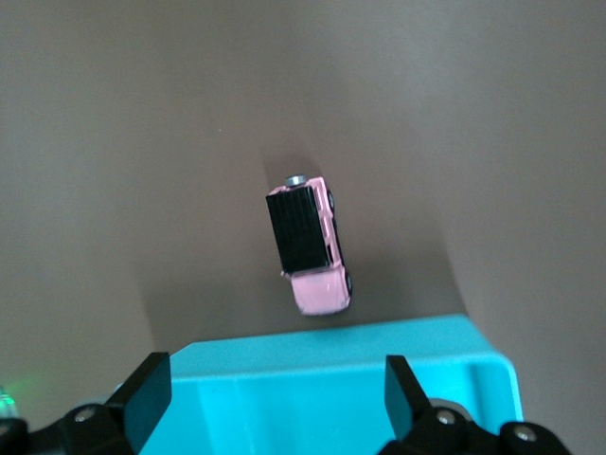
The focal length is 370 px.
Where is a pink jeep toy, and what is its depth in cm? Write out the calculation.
Pixel: (301, 206)
Edges: (294, 175), (325, 314)
Size in the image = √((325 − 294)² + (314 − 175)²) = 142 px
Real size ≈ 13.0 cm
Depth = focal length × real size ÷ size in the image = 370 × 13.0 ÷ 142 = 33.9 cm
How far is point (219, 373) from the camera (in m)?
0.296
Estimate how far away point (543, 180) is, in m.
0.307
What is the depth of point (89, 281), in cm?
42.8
